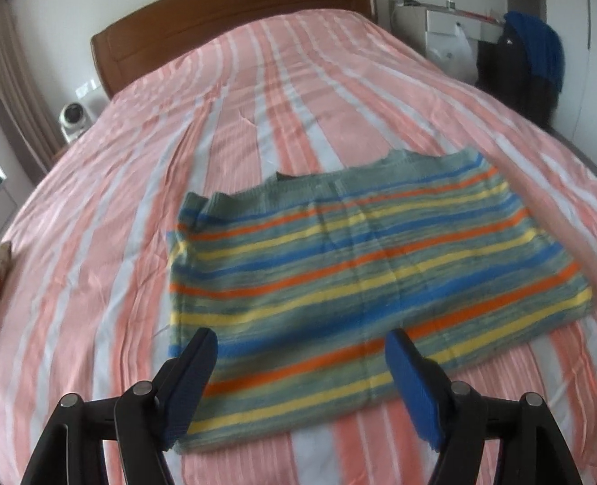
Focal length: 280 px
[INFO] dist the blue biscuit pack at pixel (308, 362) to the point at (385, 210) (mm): no blue biscuit pack in this image
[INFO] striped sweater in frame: yes
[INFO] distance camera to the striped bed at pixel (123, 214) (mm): 334
